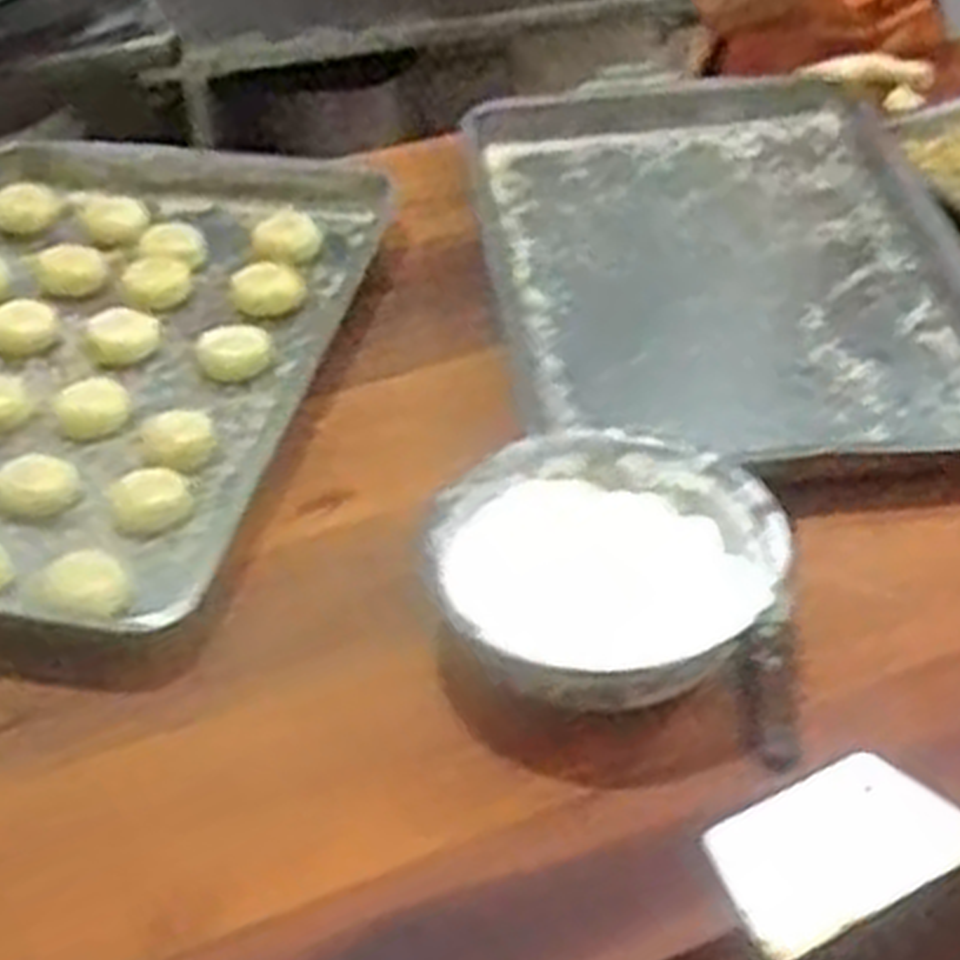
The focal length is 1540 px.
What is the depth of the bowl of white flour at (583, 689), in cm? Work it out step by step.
Endpoints: (424, 568), (793, 568)
Real span: about 23.8 cm
Span in pixels = 793 - 424 = 369 px
Distance = focal length * real span / span in pixels = 1540 * 23.8 / 369 = 99.3 cm
